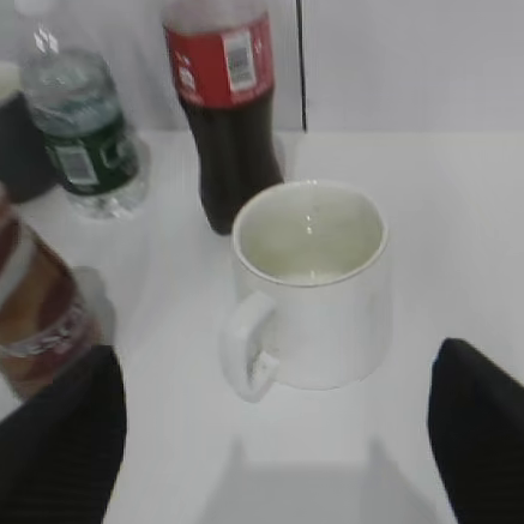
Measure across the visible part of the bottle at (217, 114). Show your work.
Actual span ≈ 4.8 cm
Opposite edges: (189, 119), (271, 105)
Span in the image = √((271 - 189)² + (119 - 105)²) = 83 px
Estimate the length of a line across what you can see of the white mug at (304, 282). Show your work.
Actual span ≈ 10.7 cm
Opposite edges: (302, 182), (307, 389)
Span in the image = √((307 - 302)² + (389 - 182)²) = 207 px
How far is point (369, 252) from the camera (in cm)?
29.6
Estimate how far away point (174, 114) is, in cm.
49.5
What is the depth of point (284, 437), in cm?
29.5
